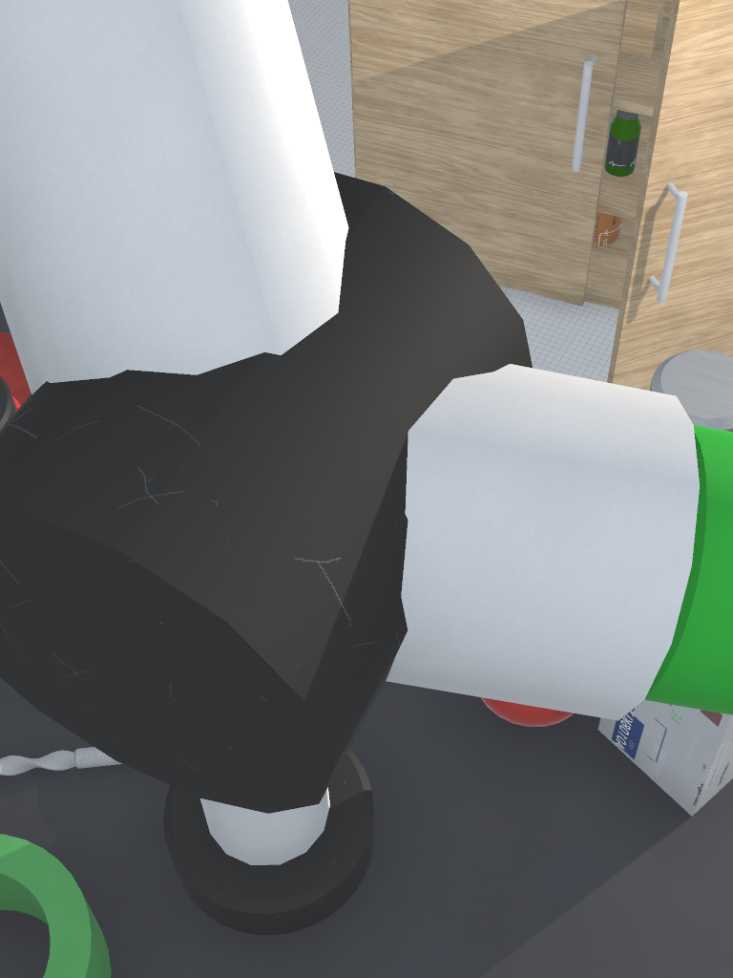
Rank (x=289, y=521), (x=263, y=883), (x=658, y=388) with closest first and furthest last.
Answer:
1. (x=289, y=521)
2. (x=263, y=883)
3. (x=658, y=388)

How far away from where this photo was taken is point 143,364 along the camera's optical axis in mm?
193

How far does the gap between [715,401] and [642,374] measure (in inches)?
45.08

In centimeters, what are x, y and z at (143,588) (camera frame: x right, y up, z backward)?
(-3.0, -1.3, -17.8)

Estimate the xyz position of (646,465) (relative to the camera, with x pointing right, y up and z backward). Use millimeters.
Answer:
(44, 4, -208)

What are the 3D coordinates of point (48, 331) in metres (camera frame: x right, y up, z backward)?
(-0.048, 0.024, -0.198)

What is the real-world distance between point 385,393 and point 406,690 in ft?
1.66

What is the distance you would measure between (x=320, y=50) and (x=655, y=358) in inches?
40.80

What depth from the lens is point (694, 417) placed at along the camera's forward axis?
0.63m

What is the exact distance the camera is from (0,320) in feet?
2.85

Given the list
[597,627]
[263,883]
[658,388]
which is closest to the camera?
[597,627]

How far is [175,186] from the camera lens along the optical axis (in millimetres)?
187

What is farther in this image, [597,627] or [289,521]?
[597,627]

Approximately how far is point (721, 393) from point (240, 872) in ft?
1.04

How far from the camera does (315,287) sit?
0.655 ft

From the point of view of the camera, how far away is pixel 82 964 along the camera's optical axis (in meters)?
0.56

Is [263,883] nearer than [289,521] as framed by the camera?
No

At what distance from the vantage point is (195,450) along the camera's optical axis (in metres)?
0.18

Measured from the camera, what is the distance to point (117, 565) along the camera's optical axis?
17.7 centimetres

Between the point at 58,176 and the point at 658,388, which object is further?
the point at 658,388

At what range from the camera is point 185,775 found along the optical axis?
225 mm

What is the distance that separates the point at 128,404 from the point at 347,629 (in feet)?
0.15

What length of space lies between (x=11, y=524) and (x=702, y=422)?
49.1 cm
